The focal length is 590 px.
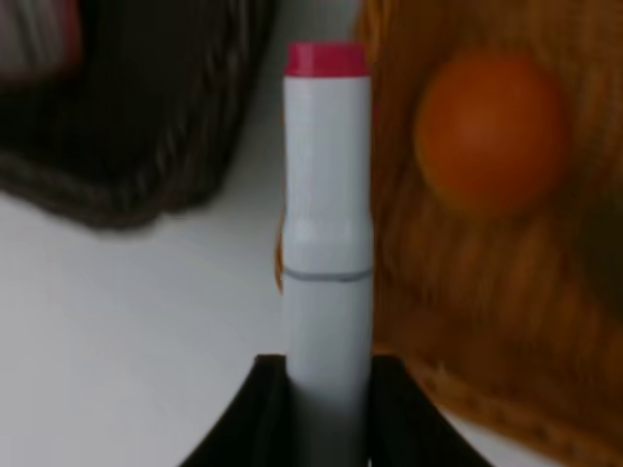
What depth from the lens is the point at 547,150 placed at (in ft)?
0.837

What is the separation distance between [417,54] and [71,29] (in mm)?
205

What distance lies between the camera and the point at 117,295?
12.67 inches

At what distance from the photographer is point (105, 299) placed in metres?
0.322

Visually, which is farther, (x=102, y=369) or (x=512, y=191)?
(x=102, y=369)

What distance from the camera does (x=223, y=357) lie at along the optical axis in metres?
0.312

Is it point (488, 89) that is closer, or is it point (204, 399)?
point (488, 89)

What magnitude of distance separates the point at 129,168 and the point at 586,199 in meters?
0.260

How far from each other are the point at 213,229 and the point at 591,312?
193mm

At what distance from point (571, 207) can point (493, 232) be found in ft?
0.126

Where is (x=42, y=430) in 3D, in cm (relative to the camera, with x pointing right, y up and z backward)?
(-14.3, -10.4, -31.7)

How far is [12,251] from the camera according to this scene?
328 mm

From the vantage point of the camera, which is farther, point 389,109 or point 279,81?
point 279,81

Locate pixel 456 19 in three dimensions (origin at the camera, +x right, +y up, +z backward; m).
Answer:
(0.069, 0.104, -0.291)

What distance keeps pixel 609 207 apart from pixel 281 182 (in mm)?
160

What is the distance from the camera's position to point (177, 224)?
323mm

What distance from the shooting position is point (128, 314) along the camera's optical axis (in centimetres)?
32.0

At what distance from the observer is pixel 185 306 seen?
1.049ft

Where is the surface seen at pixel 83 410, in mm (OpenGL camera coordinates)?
(-122, -93, -316)

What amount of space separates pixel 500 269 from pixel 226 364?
0.147 metres

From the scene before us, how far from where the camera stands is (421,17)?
0.873 ft
